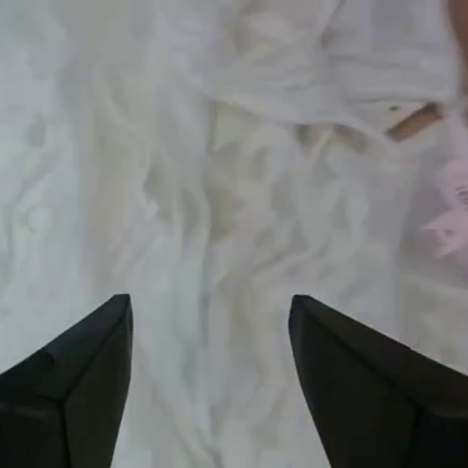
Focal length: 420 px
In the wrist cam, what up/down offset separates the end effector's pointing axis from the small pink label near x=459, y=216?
The small pink label near x=459, y=216 is 0.3cm up.
